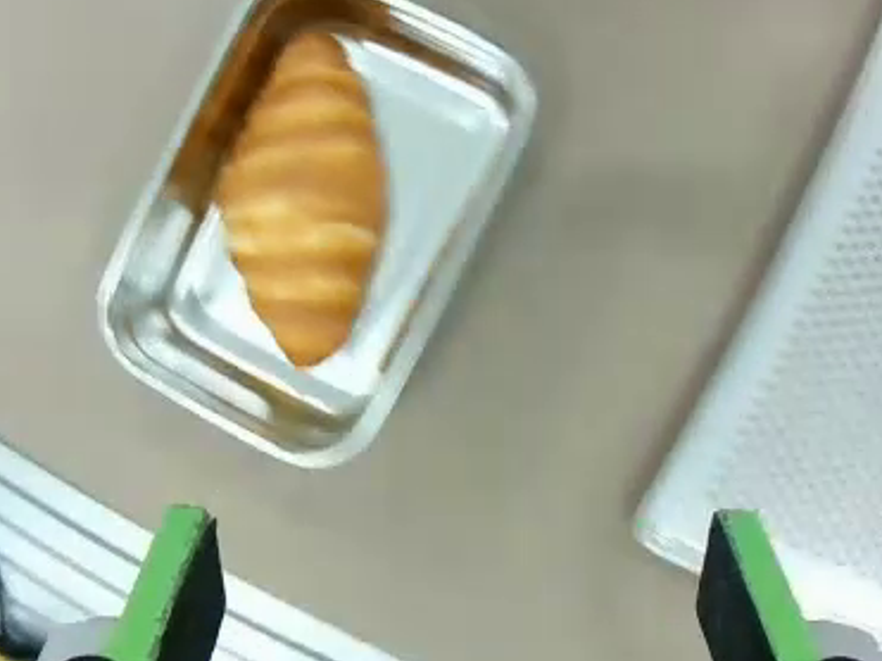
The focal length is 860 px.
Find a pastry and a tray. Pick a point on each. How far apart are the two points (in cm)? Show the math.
Pastry: at (300, 191), depth: about 34.4 cm
Tray: at (452, 101), depth: about 37.7 cm
Difference in the image plane: about 7.5 cm
Depth difference = 37.7 - 34.4 = 3.3 cm
Total distance = sqrt(difference in the image plane^2 + depth difference^2) = sqrt(7.5^2 + 3.3^2) = 8.2 cm
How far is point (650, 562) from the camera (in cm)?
38.8
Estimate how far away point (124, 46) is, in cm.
39.2
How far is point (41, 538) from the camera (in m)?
0.556
